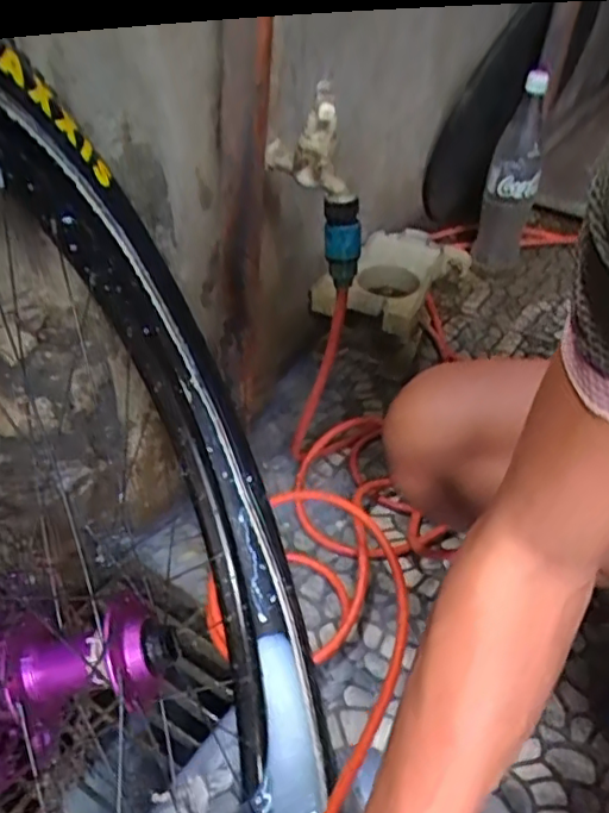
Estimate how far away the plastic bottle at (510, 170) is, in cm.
118.7
